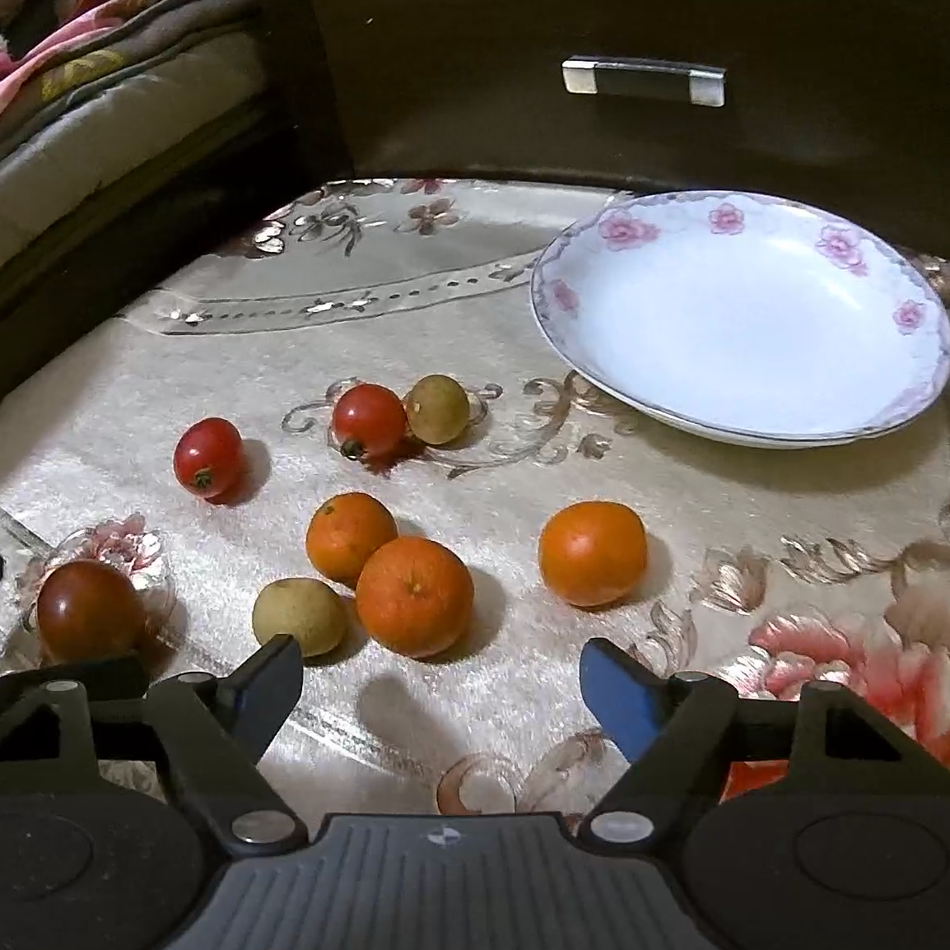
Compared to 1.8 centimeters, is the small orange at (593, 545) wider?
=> yes
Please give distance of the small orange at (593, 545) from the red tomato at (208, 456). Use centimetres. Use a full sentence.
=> The small orange at (593, 545) and the red tomato at (208, 456) sit about 14.8 centimeters from each other.
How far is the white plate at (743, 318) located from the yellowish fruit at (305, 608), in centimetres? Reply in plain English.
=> Straight-line distance, the white plate at (743, 318) to the yellowish fruit at (305, 608): 21.6 centimeters.
